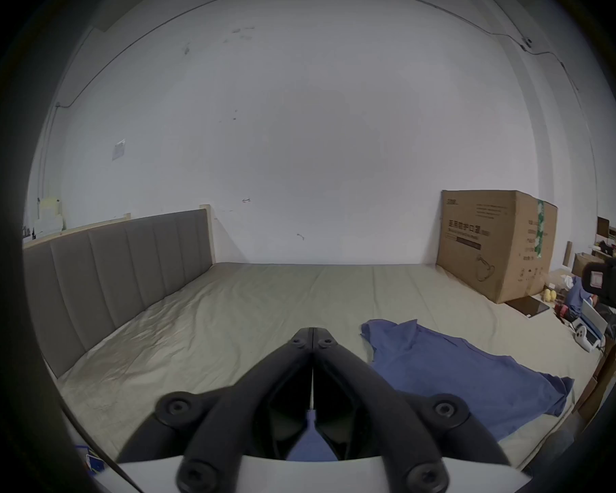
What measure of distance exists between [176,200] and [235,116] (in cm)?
70.1

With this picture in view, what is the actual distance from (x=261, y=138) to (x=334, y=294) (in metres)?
0.97

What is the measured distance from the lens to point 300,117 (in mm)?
983

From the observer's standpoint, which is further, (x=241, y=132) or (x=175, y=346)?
(x=241, y=132)

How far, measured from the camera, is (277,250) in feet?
3.89

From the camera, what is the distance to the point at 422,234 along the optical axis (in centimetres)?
110.8

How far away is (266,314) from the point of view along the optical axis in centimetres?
62.8

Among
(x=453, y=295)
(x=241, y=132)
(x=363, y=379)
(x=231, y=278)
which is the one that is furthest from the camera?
(x=241, y=132)

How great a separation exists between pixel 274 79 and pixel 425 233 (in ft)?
4.62

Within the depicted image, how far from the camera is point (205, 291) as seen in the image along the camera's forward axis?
30.54 inches

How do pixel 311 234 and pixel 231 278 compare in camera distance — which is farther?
pixel 311 234

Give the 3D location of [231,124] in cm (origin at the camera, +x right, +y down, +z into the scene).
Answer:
(-49.4, -78.0, 101.0)

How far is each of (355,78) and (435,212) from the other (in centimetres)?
100.8

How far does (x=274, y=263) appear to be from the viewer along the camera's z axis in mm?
1208

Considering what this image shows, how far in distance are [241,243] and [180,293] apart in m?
0.53

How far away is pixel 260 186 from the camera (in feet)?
3.62

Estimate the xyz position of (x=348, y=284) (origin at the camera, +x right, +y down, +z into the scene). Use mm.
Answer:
(185, 175, 863)

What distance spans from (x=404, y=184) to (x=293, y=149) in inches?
27.69

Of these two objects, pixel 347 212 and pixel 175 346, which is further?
pixel 347 212

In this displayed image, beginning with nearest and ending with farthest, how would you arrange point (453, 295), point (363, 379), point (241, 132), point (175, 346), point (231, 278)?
point (363, 379)
point (175, 346)
point (453, 295)
point (231, 278)
point (241, 132)

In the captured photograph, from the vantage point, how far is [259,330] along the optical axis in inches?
21.08

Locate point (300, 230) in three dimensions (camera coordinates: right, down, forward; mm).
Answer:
(-46, -96, 1151)

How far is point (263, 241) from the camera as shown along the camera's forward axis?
118.0 cm
